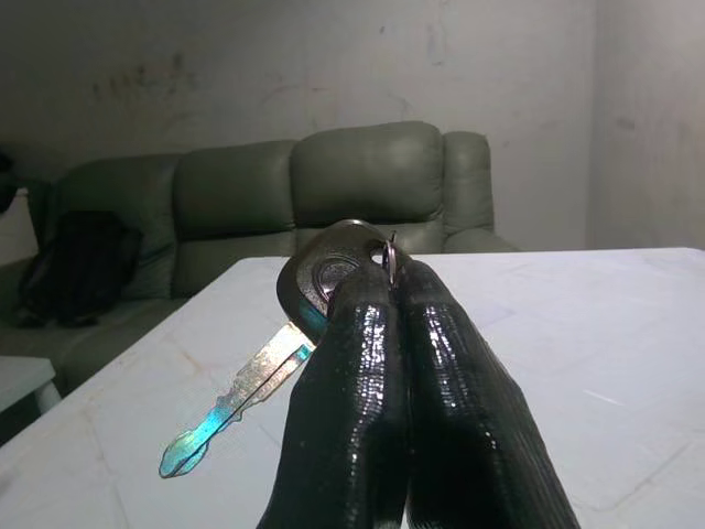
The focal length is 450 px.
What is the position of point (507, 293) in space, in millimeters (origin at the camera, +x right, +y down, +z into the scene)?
(212, 46, 604)

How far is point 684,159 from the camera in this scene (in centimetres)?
93.1

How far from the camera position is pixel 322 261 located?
0.366ft

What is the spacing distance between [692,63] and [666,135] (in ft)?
0.517

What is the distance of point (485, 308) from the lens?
561mm

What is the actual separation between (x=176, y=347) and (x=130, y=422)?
140 millimetres

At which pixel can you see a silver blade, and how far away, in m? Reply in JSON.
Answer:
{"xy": [290, 354], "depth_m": 0.114}

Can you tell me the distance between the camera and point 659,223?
1044 mm

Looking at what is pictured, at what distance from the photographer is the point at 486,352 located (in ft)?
0.225

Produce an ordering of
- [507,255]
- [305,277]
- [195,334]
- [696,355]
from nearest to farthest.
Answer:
[305,277]
[696,355]
[195,334]
[507,255]

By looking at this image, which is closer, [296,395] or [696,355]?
[296,395]

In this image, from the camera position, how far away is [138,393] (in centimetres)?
44.7

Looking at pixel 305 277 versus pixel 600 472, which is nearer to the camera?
pixel 305 277

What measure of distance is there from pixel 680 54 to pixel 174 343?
44.45 inches

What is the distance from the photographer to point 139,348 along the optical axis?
544 millimetres

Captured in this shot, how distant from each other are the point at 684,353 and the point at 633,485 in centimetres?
20.0

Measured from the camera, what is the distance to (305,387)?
64 mm

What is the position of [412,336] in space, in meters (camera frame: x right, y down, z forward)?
(0.010, 0.012, 0.070)
